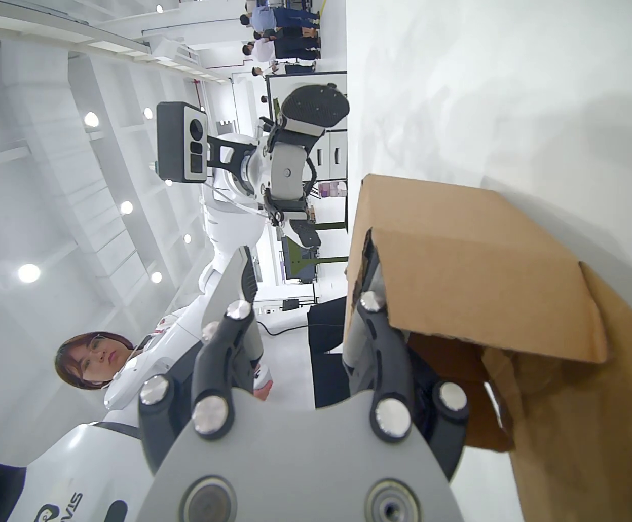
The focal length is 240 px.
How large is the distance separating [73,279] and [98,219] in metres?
1.074

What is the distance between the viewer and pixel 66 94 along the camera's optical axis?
3220 millimetres

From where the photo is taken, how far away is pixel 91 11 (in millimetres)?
2932

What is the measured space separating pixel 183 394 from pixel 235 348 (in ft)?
0.060

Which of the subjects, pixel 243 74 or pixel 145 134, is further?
pixel 243 74

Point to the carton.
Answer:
[476,274]

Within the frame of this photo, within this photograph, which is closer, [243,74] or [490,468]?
[490,468]

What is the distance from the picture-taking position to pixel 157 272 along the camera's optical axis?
5.132m

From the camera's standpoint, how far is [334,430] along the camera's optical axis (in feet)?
0.186

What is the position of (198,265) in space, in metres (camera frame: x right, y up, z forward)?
(-3.139, -0.079, 6.342)

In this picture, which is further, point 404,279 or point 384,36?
point 384,36

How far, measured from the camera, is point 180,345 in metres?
0.502

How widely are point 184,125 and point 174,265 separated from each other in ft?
20.654

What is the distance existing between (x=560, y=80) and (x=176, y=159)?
24.8cm

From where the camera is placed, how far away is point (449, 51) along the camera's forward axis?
15.3 centimetres

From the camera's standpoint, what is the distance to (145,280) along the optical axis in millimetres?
4866

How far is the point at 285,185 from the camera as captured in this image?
0.787ft

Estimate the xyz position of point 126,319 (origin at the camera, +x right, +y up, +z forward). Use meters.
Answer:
(-3.500, -1.072, 4.315)
